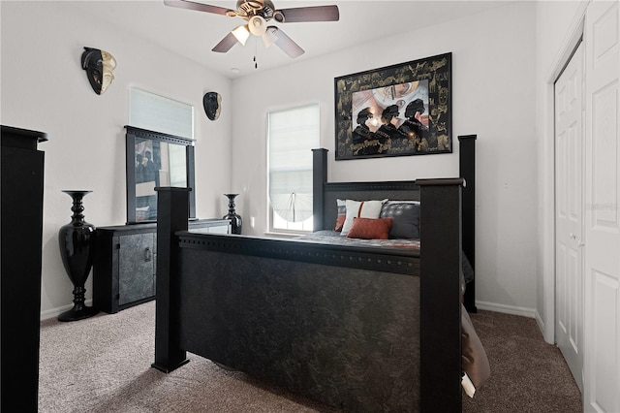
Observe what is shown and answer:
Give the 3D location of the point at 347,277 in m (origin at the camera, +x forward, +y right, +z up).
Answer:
(1.43, 0.17, -0.32)

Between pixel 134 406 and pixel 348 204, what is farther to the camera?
pixel 348 204

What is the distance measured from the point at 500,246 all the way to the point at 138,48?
4.56 m

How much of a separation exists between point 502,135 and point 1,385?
12.4ft

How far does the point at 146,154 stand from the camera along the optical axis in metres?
3.80

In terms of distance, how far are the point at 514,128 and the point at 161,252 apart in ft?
10.9

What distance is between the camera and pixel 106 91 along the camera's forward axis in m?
3.46

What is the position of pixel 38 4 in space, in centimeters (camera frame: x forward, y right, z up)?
(295, -249, 185)

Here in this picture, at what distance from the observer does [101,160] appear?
135 inches

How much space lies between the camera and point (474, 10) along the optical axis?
3.29 meters

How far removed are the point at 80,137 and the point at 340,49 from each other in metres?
3.14

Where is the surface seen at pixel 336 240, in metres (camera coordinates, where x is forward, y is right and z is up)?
(2.89, 0.24, -0.31)

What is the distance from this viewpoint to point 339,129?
413cm

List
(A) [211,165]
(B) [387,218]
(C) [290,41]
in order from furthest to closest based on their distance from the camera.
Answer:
(A) [211,165] → (B) [387,218] → (C) [290,41]

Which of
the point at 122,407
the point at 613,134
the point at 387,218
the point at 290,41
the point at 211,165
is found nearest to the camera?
the point at 613,134

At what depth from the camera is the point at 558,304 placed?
2.37m

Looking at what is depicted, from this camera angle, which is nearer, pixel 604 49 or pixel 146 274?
pixel 604 49

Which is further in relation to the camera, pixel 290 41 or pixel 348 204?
pixel 348 204

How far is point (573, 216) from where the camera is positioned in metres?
2.05

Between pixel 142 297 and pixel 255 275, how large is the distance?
231 cm

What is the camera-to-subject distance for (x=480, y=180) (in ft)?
10.8

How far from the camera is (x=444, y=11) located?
3.30 m

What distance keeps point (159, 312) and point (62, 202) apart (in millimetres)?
1931
